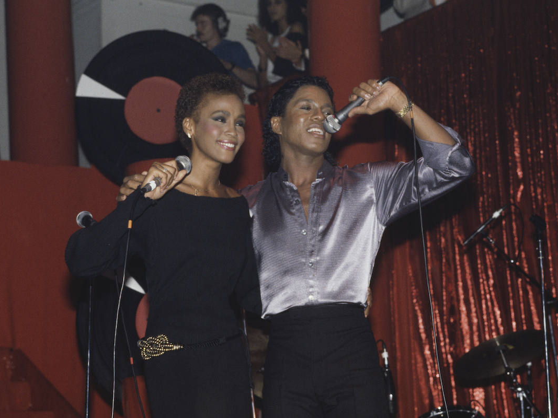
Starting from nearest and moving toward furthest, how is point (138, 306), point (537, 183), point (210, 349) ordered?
point (210, 349) → point (138, 306) → point (537, 183)

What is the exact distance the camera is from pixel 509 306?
4493 millimetres

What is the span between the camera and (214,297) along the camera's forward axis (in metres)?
2.26

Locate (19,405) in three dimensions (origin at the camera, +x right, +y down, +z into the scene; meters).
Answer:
(-1.74, 1.32, 4.40)

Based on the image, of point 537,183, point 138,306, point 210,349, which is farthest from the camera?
point 537,183

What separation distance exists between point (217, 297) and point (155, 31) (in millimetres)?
3087

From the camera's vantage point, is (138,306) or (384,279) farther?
(384,279)

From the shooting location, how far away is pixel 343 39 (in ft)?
15.1

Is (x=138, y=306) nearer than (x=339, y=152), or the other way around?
(x=138, y=306)

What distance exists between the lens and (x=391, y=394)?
3.93m

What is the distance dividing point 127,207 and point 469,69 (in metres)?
3.33

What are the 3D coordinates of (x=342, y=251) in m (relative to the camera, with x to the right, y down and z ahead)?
(0.24, 0.16, 2.51)

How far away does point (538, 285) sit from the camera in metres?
4.08

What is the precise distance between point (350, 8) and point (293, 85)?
6.12 ft

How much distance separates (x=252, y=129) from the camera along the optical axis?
5.11 m

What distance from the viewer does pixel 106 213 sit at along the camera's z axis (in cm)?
493

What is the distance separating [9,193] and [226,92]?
2675 mm

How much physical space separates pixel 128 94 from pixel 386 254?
225cm

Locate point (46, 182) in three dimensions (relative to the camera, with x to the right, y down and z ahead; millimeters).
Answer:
(-1707, -198, 4831)

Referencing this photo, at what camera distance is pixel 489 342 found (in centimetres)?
385

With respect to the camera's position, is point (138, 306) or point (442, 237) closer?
point (138, 306)

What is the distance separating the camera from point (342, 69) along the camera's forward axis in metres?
4.54

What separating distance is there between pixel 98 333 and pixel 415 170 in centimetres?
251
